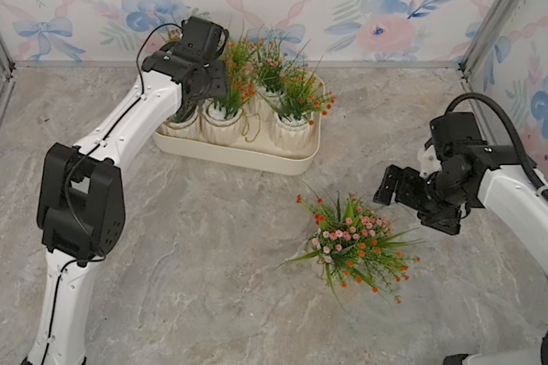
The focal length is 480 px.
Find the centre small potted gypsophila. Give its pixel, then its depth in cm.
(269, 65), 103.6 cm
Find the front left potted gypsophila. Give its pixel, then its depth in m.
(302, 92), 0.983 m
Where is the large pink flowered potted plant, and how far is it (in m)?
(356, 245), 0.763 m
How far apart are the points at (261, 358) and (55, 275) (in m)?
0.402
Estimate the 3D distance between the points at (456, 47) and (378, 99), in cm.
27.5
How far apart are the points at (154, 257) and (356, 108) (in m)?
0.587
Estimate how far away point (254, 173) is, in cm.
103.4
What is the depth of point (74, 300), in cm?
61.0
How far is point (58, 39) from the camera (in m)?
1.216
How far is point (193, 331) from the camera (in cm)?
83.6
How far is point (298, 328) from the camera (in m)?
0.841
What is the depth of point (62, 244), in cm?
61.0
